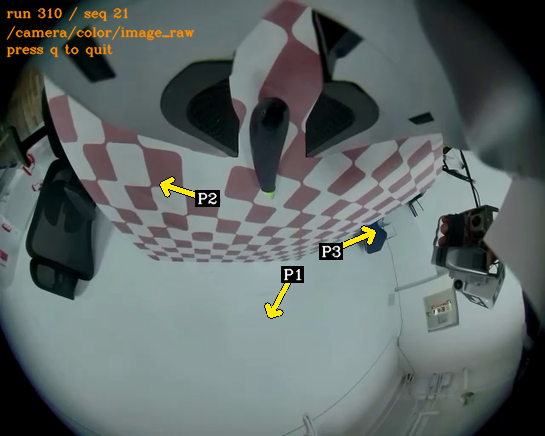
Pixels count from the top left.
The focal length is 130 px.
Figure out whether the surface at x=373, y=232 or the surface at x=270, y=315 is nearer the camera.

The surface at x=270, y=315

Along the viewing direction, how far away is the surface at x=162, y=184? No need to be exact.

About 190 millimetres

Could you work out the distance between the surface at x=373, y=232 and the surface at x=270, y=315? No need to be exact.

About 1610 millimetres

